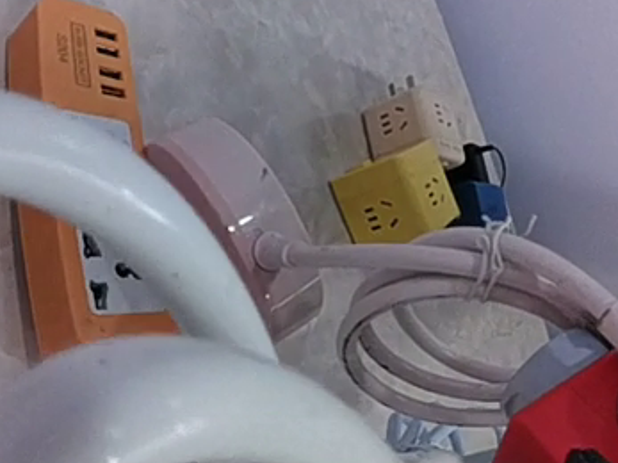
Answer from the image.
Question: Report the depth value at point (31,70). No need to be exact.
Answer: From where the picture was taken, point (31,70) is about 24 centimetres away.

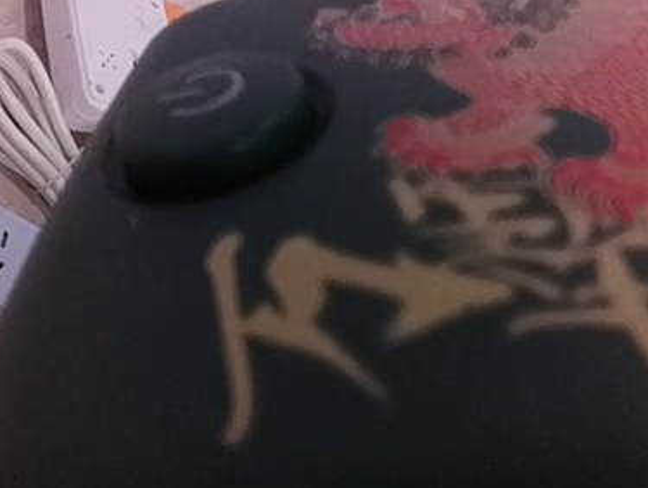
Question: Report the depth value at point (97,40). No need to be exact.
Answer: From where the picture was taken, point (97,40) is about 30 centimetres away.

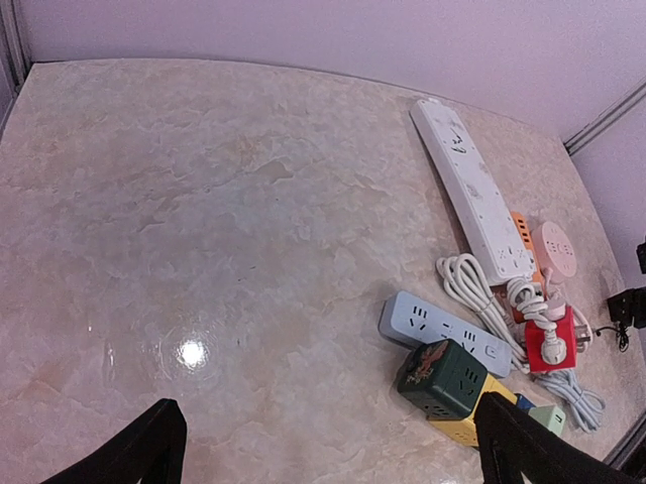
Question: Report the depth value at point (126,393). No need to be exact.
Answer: From where the picture was taken, point (126,393) is about 24 centimetres away.

